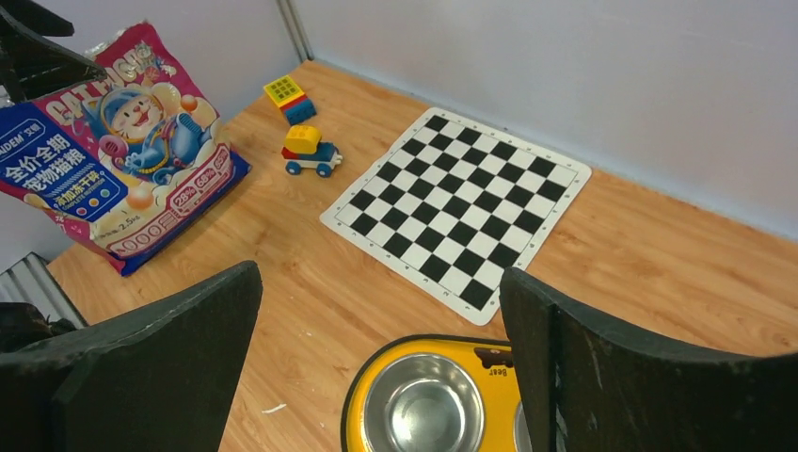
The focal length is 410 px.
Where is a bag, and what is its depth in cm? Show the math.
Pixel: (120, 160)
Edges: (41, 209), (199, 90)
Apparent size = √((199 − 41)² + (209 − 90)²) = 198 px
Real size ≈ 28.2 cm
Depth = focal length × real size ÷ apparent size = 410 × 28.2 ÷ 198 = 58.4 cm
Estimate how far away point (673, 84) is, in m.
0.52
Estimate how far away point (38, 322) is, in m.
0.53
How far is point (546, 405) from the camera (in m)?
0.10
